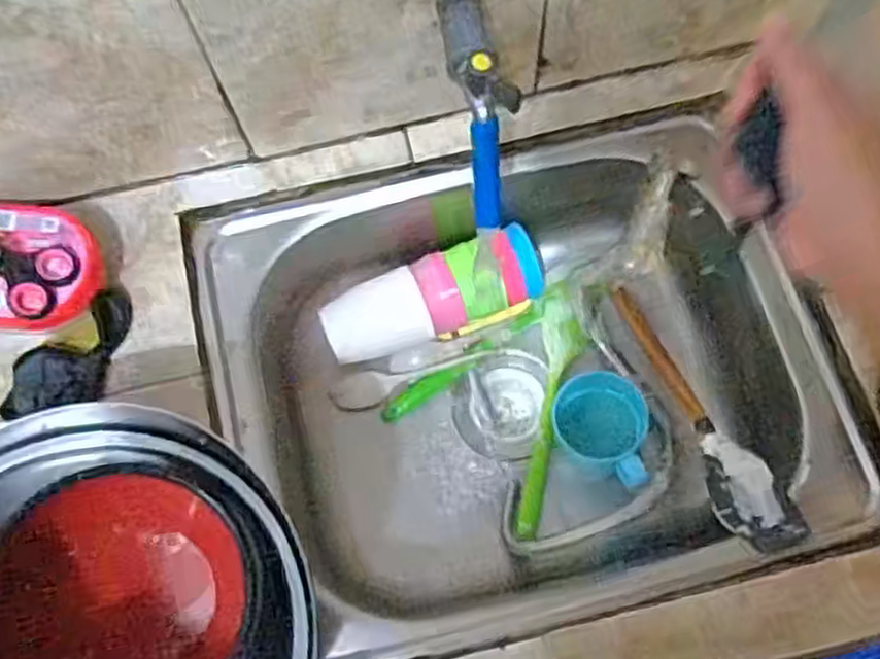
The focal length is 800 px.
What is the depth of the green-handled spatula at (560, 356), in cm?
75.7
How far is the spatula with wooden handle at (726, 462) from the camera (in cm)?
68.2
